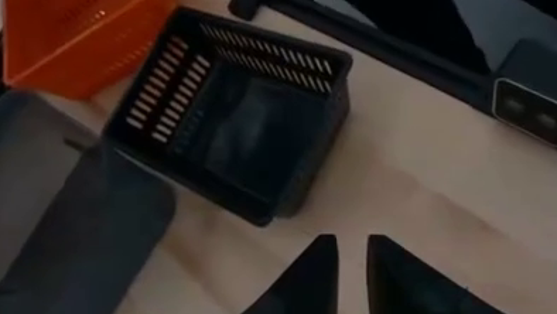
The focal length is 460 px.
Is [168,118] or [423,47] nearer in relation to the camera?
[423,47]

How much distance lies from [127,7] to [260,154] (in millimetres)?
154

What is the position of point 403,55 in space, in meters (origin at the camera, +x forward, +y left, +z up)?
(0.312, -0.086, 0.069)

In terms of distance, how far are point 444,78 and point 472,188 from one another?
7.7 cm

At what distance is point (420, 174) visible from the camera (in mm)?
277

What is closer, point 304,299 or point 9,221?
point 304,299

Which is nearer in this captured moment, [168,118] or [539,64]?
[539,64]

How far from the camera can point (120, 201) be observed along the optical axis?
376 millimetres

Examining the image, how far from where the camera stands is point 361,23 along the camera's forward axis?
33.3 cm

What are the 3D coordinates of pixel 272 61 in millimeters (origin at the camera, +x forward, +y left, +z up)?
(324, 4, 66)

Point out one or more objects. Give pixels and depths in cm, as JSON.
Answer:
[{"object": "black basket", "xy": [236, 120], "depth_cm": 35.1}]

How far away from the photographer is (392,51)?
1.039 ft

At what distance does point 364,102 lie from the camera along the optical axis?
1.025 feet

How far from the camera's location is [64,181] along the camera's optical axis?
0.414m

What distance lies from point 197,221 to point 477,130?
20.3cm

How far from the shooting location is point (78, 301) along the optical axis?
360 mm

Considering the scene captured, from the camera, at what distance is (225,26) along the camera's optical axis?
1.058 ft

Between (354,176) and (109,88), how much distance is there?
0.253m
